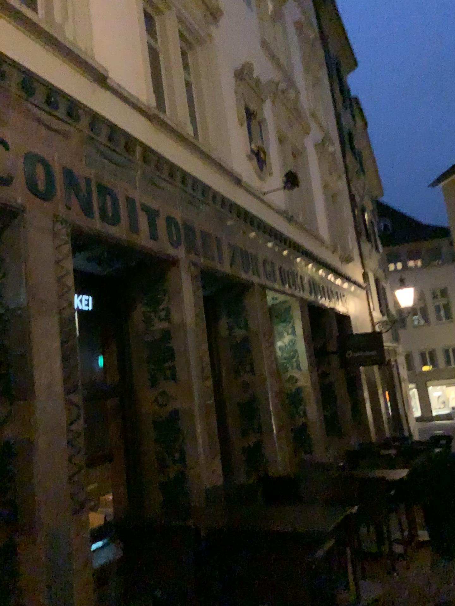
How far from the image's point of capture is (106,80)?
4.09 meters

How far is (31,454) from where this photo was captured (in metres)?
2.87

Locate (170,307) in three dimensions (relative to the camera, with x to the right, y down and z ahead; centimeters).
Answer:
(-51, 10, 457)

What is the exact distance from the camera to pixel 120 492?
4.60 m

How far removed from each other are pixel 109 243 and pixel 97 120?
979 millimetres

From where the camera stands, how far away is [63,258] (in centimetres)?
335

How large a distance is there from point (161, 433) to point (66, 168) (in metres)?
2.37

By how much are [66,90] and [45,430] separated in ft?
7.90

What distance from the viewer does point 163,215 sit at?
4.55 m

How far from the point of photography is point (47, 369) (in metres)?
3.01

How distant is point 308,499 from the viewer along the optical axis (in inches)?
169

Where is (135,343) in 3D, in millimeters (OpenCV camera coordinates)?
(-846, 434, 4648)

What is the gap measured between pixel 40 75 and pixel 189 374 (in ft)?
8.72

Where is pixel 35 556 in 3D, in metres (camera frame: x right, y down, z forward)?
(-1.03, 1.41, 2.71)

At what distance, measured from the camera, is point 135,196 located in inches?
167

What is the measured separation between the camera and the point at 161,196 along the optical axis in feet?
15.0
